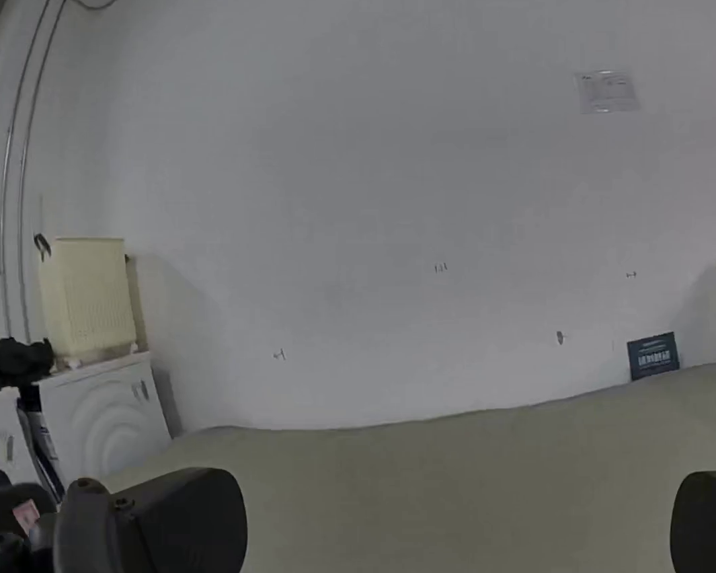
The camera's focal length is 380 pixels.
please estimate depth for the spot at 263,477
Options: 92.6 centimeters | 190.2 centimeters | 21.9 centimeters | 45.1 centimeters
92.6 centimeters
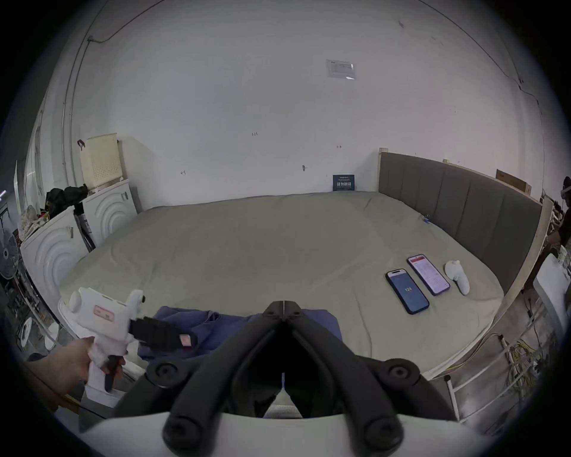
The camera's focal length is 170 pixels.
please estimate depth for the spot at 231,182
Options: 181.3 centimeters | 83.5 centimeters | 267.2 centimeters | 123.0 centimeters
123.0 centimeters
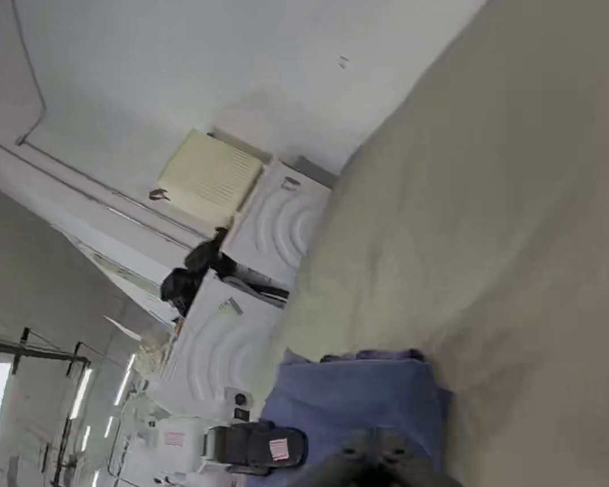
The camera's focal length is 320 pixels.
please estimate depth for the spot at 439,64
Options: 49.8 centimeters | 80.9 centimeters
80.9 centimeters
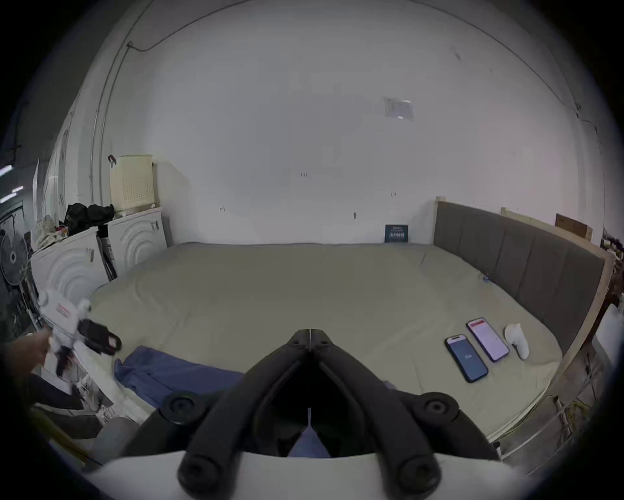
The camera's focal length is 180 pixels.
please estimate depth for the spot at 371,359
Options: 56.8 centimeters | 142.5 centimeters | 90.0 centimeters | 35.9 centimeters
35.9 centimeters
